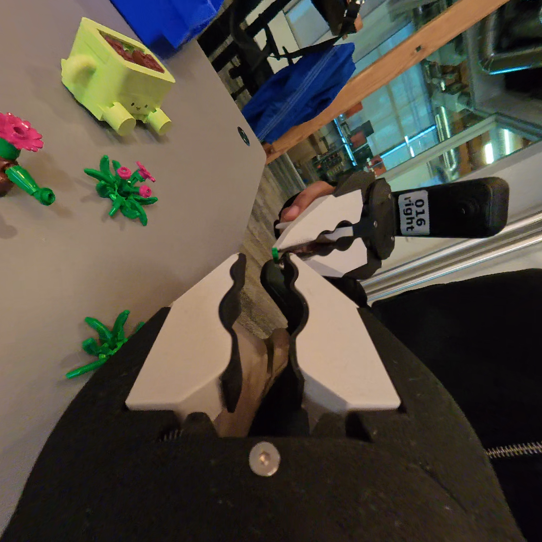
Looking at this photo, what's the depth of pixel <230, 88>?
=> 280.3 cm
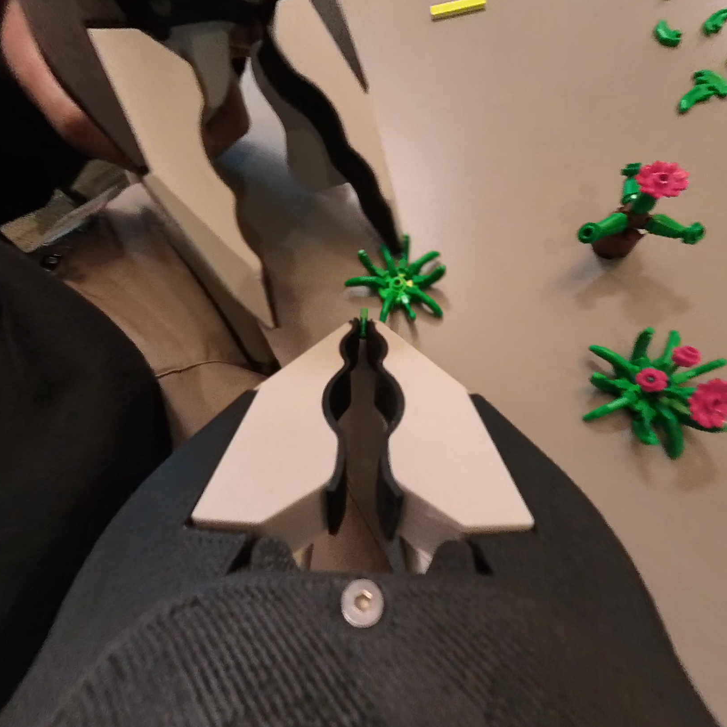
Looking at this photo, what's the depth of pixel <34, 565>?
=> 11.4 cm
